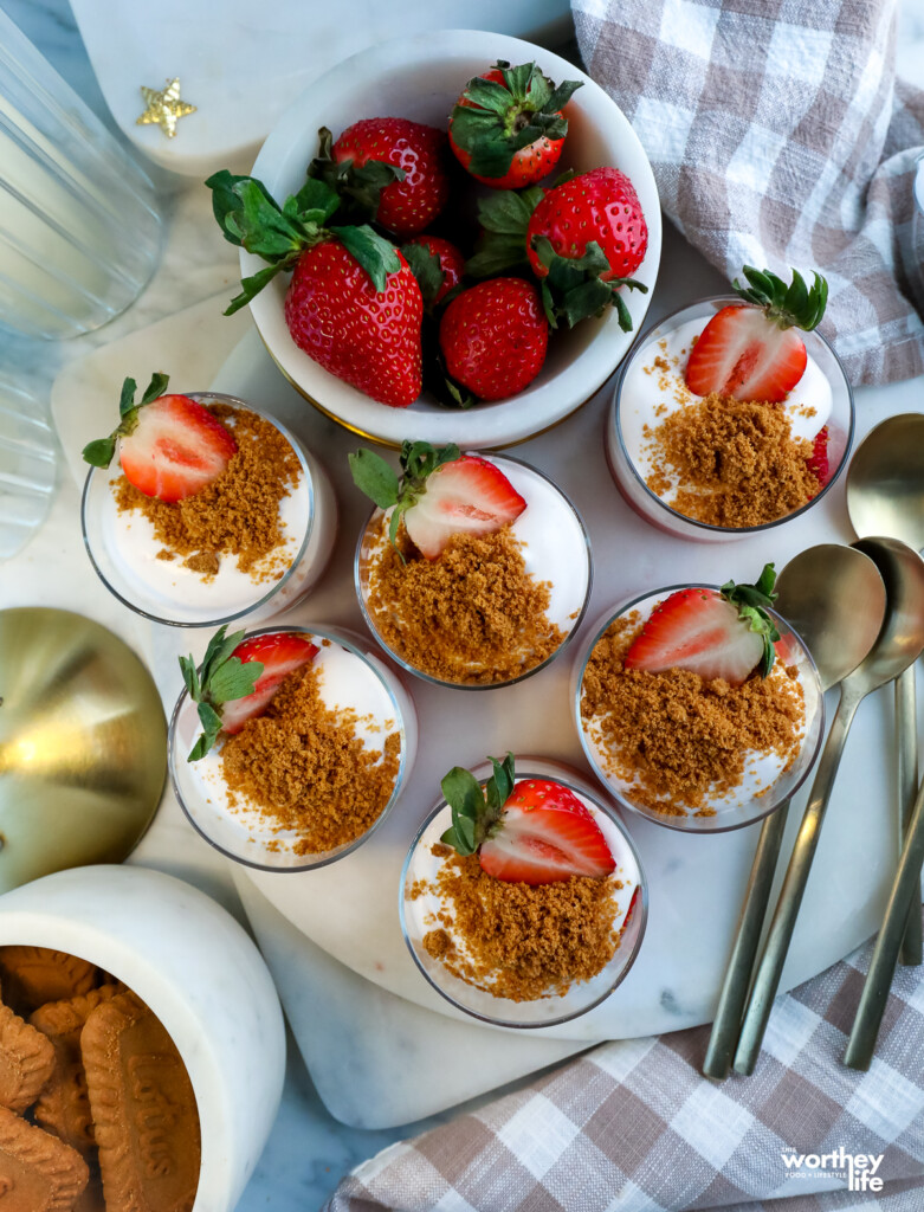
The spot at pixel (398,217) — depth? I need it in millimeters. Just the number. 318
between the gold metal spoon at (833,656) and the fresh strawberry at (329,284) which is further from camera gold metal spoon
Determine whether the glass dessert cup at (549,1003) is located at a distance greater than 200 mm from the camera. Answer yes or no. yes
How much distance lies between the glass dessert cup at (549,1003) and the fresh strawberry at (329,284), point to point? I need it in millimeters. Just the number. 205
